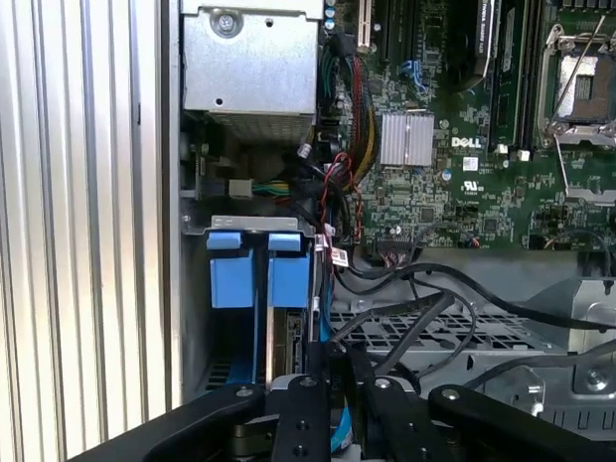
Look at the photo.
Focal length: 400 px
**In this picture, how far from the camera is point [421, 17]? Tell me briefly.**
The depth is 12.9 inches.

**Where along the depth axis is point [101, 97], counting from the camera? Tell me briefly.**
Maybe 13.1 inches.

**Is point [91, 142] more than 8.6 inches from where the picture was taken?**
yes

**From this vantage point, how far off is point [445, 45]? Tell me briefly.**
Depth: 13.1 inches.

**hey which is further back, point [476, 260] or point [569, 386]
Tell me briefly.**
It would be point [476, 260].

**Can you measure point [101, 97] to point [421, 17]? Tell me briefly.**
Somewhere around 10.9 inches.

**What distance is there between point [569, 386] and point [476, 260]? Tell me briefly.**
The distance is about 4.9 inches.

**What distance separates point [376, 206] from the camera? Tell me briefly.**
About 13.5 inches from the camera.

